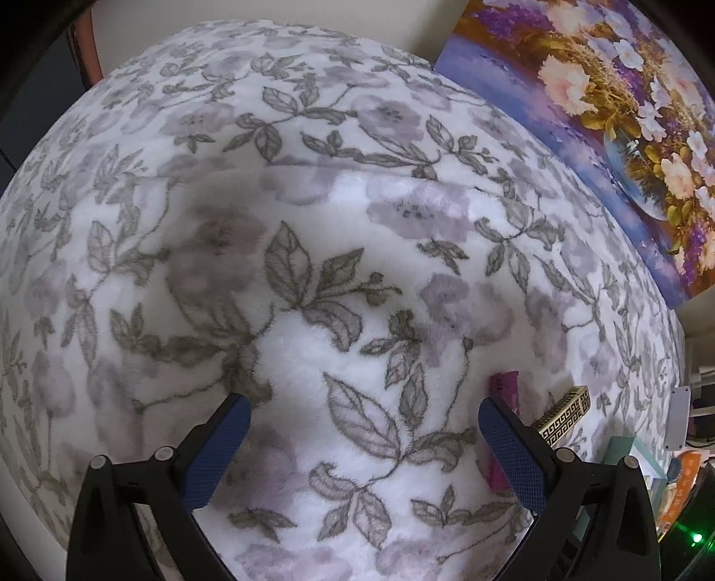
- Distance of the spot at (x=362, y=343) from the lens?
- Depth: 5.8 inches.
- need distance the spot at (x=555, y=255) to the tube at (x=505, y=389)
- They're about 5.4 inches apart.
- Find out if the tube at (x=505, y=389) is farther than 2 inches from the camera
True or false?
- true
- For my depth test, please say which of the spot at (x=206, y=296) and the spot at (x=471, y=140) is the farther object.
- My answer is the spot at (x=471, y=140).
